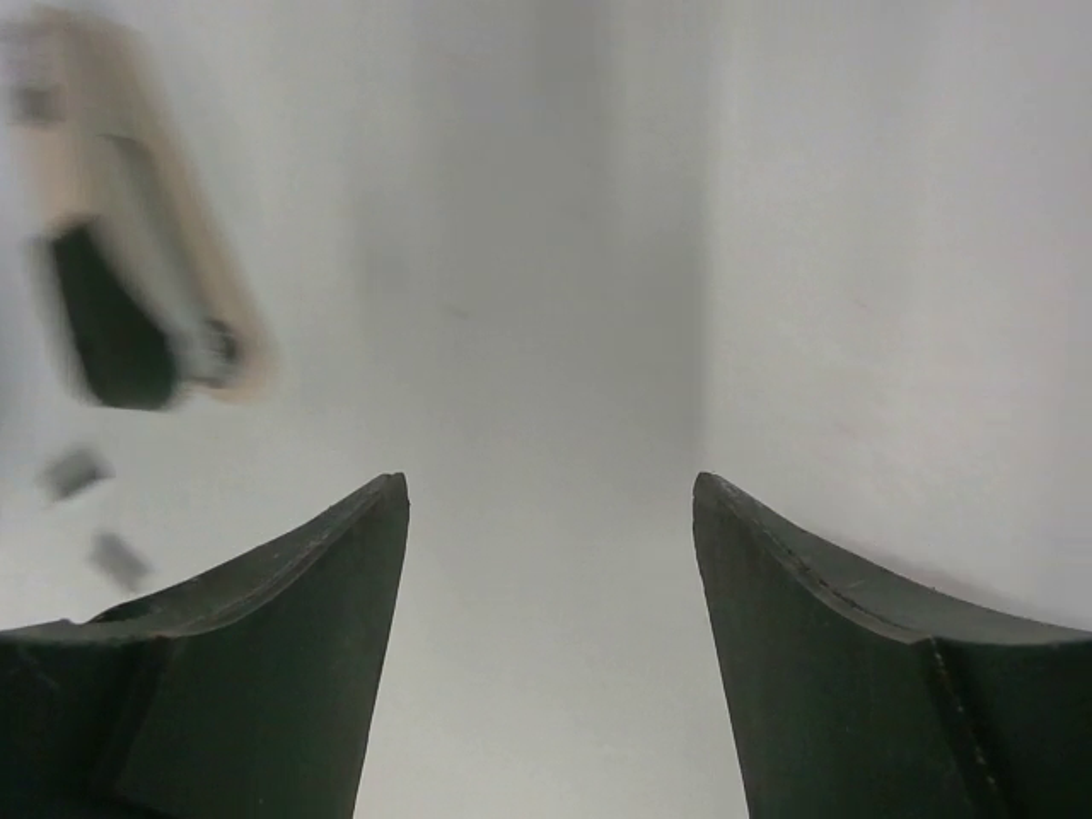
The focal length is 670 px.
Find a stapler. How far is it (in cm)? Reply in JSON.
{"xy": [157, 311], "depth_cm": 23.5}
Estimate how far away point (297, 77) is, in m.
0.249
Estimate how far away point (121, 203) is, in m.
0.241
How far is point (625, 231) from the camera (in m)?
0.230
